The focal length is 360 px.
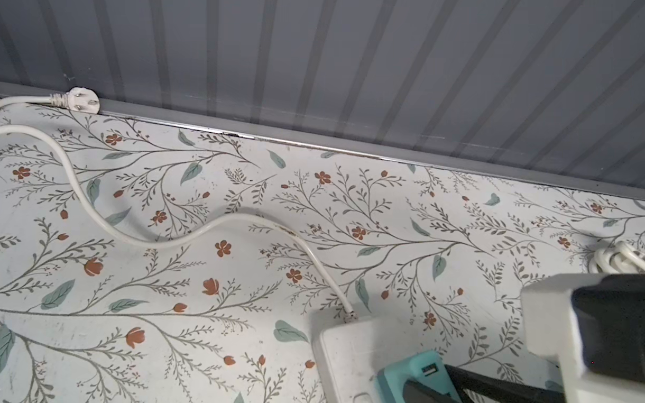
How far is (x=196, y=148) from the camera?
1.305 ft

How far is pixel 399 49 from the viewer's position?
1.365ft

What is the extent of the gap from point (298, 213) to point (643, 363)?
0.954 ft

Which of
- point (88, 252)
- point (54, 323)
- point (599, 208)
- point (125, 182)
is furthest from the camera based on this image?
point (599, 208)

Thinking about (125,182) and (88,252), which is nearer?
(88,252)

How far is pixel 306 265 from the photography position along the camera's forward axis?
0.35 meters

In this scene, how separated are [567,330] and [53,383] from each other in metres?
0.32

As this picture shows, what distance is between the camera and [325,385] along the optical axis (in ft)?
0.91

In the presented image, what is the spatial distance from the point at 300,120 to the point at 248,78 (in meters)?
0.09

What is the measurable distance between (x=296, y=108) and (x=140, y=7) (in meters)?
0.20

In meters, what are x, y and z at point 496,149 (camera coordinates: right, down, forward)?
(0.232, -0.063, 0.536)

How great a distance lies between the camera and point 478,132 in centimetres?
51.2

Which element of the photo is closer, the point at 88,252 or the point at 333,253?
the point at 88,252

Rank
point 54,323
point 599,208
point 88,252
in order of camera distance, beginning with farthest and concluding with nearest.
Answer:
point 599,208, point 88,252, point 54,323

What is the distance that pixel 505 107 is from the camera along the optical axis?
1.581ft

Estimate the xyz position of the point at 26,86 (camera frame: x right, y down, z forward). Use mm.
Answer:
(-361, -131, 404)

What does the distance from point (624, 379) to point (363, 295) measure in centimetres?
22.9

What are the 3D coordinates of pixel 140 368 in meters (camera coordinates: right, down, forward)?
(-0.146, 0.125, 0.258)

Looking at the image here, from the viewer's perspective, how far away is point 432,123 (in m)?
0.49

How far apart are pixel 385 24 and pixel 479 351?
0.32 metres

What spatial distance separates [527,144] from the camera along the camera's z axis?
0.53 m

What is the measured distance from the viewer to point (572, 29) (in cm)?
41.3
